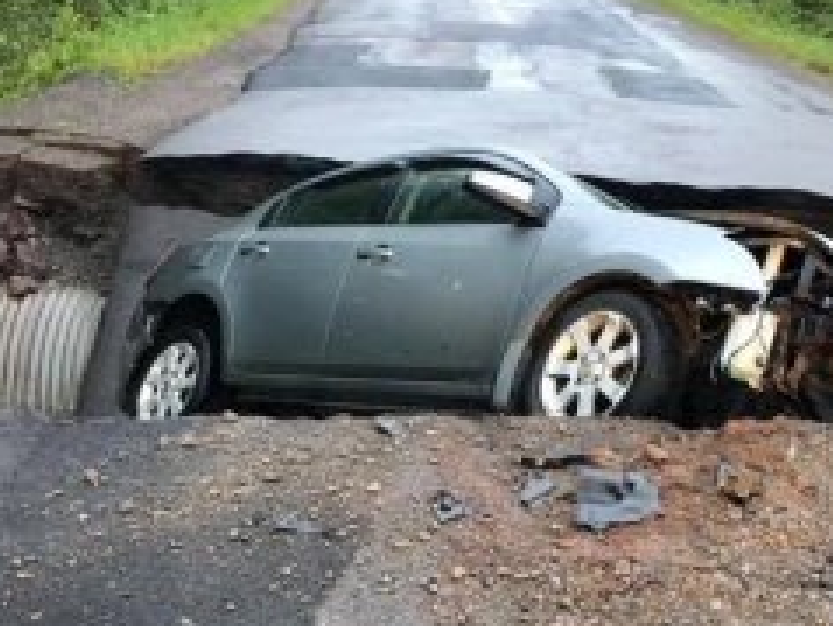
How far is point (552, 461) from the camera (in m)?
7.01
